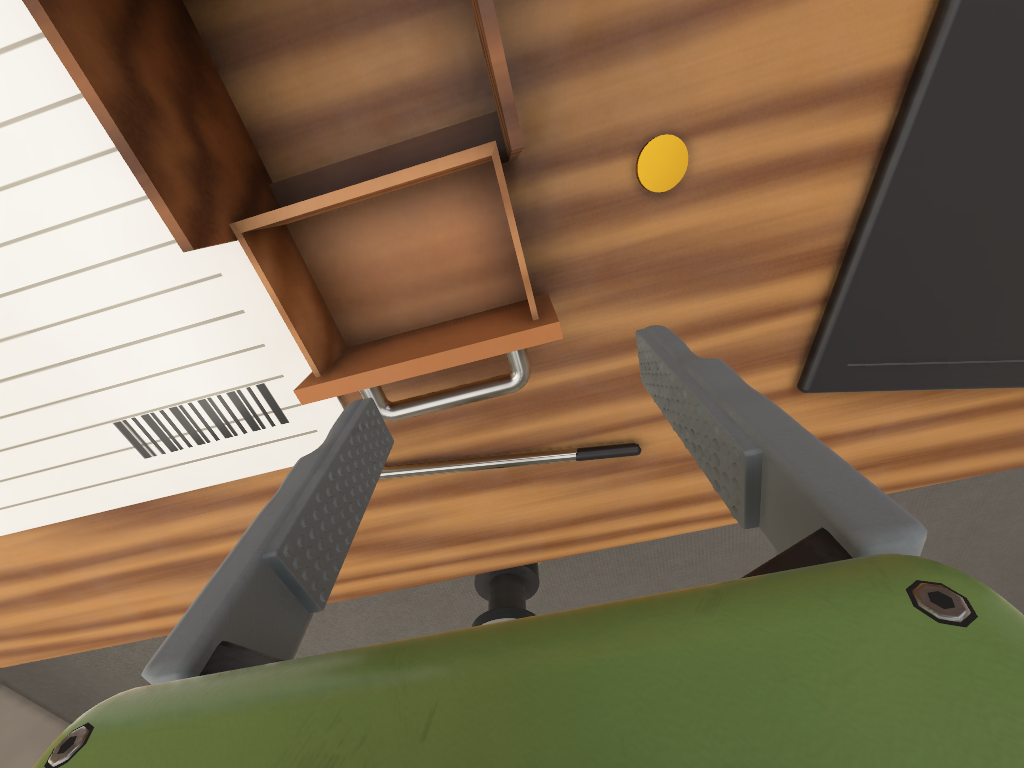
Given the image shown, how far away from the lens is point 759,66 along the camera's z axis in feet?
0.836

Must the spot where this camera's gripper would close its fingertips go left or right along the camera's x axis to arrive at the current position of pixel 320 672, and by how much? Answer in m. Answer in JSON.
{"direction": "left", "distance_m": 0.020}

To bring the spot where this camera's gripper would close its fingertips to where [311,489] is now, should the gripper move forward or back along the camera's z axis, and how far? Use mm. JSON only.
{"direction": "back", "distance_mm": 44}

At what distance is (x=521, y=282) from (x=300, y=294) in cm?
15.9

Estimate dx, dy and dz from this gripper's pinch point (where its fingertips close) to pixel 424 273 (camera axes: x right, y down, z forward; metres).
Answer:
(-0.064, -0.086, 0.146)

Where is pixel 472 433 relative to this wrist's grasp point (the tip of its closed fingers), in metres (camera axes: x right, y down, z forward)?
(-0.037, 0.048, 0.239)

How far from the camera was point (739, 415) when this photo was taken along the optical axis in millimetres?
82

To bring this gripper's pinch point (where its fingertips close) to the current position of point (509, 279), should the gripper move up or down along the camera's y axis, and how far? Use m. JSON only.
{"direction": "up", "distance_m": 0.082}

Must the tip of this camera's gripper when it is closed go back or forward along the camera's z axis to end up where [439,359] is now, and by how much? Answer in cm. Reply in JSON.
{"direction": "forward", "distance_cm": 10.9}

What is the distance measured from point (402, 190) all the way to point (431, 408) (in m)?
0.157

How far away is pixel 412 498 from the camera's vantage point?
1.391ft

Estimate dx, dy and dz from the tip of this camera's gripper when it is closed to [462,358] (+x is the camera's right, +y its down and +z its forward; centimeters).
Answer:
(-3.1, -1.9, 10.9)

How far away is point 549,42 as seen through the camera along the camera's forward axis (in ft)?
0.809

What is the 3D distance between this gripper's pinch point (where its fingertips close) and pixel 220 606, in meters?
0.099

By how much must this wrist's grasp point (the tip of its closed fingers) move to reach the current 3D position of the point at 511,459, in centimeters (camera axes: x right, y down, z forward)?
(0.2, 7.4, 24.3)

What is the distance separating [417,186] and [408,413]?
16.4cm

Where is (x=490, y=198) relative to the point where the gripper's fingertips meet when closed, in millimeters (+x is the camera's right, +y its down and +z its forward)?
(-13, -132, 123)

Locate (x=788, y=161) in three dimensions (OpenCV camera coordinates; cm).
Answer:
(20.1, -16.2, 28.1)

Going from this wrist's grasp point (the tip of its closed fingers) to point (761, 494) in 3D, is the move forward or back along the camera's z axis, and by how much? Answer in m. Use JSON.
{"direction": "back", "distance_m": 0.068}

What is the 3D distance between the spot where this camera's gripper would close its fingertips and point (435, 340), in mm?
145
